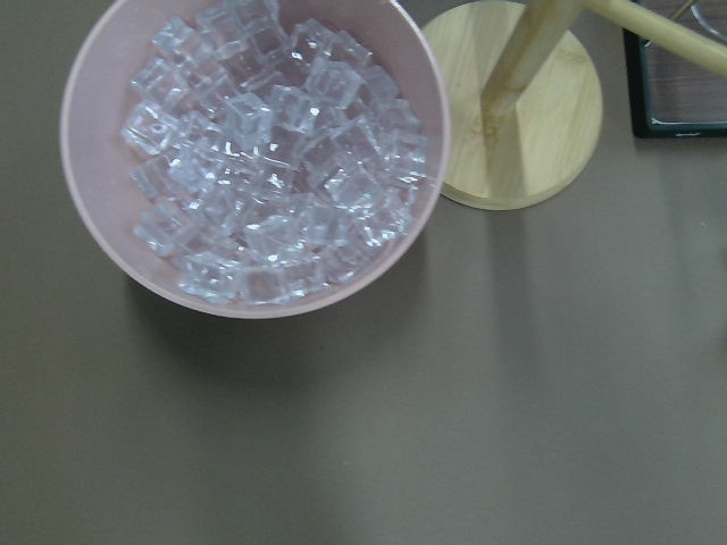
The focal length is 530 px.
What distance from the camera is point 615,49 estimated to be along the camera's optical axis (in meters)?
0.383

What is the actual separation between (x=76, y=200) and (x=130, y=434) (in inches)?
6.41

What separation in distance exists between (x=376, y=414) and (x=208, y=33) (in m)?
0.260

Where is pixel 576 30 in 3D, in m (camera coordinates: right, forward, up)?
(0.155, 0.383, 0.176)

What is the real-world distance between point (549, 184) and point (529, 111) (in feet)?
0.173

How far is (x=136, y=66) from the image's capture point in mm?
302

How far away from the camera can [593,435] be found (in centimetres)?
35.2

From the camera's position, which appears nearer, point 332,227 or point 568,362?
point 332,227

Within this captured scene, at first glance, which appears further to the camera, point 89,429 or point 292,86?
point 89,429

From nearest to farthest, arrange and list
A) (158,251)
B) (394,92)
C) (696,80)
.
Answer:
(158,251), (394,92), (696,80)

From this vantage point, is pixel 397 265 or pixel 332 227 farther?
pixel 397 265

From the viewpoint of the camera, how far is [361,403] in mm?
350

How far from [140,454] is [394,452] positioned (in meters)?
0.166

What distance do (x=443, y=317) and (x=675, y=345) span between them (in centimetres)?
16.1

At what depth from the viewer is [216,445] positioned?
0.343m

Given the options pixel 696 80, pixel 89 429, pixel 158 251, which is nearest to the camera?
pixel 158 251

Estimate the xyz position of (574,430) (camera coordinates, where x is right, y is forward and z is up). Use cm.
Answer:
(14.0, 35.2, -10.7)

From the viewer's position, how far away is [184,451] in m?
0.342

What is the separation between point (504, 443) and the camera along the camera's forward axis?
350 mm

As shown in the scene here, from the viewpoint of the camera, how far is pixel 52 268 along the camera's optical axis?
1.154ft

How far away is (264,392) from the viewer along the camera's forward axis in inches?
13.71

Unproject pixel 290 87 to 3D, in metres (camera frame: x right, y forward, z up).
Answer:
(-0.045, 0.315, 0.110)

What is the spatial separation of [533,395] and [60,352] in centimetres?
31.5
